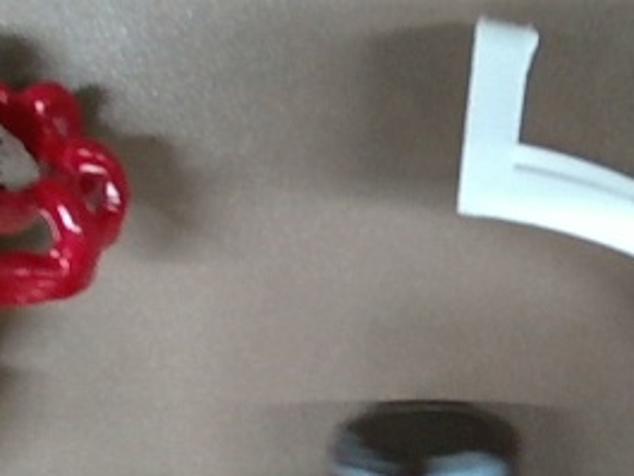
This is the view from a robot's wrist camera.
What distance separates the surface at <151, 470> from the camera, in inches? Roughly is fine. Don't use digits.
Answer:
seven inches
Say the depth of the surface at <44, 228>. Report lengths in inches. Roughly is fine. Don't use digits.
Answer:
five inches
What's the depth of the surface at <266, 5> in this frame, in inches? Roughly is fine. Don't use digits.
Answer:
six inches
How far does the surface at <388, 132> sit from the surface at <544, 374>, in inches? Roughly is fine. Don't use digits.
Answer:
two inches
